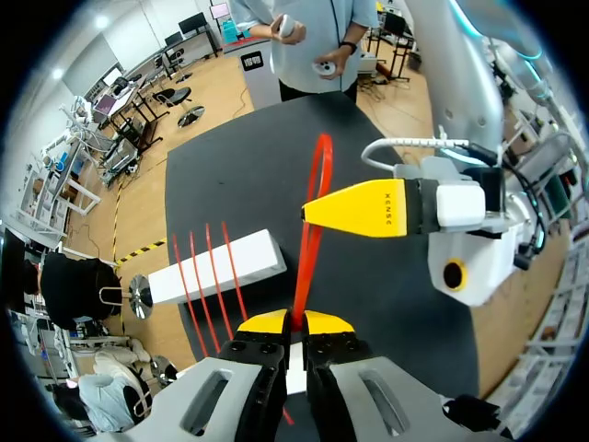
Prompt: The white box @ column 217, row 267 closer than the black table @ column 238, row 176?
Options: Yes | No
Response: Yes

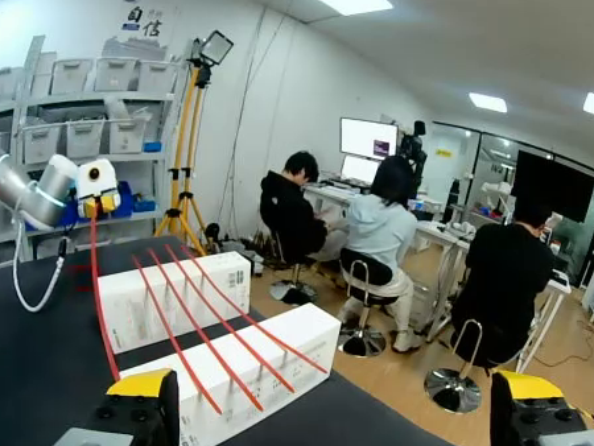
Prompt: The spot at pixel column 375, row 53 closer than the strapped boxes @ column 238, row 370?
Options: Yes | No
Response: No

